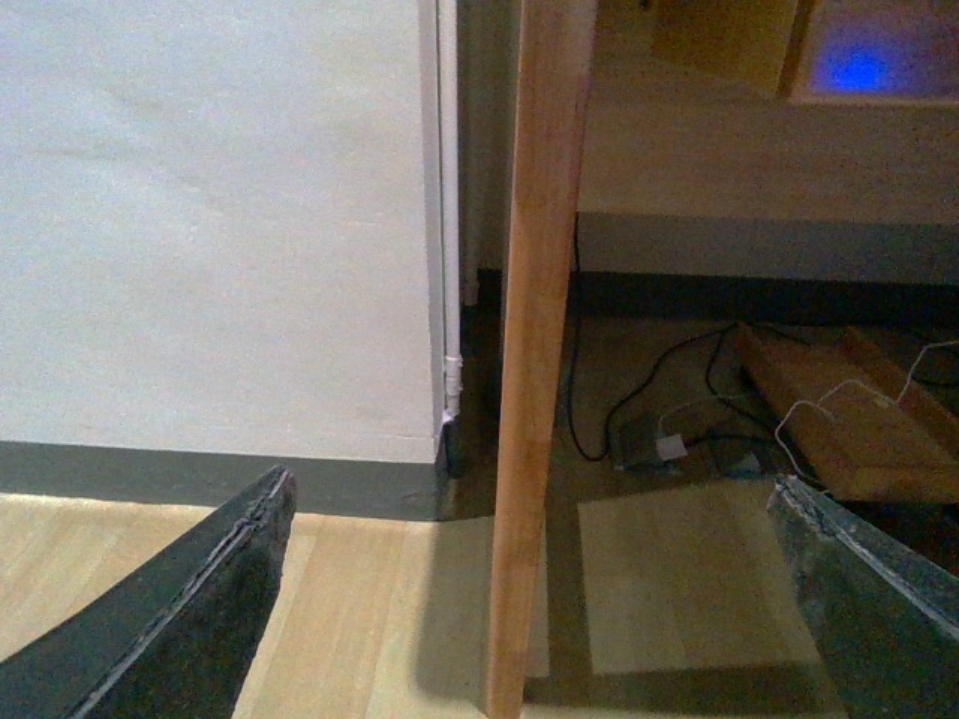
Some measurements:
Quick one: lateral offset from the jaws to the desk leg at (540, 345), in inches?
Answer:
1.3 inches to the right
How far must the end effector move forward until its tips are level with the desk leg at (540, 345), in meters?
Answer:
~0.276 meters
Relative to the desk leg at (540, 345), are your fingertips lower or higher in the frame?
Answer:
lower
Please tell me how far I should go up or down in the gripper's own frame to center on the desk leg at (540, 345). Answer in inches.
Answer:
4.6 inches down
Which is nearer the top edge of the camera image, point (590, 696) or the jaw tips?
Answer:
the jaw tips
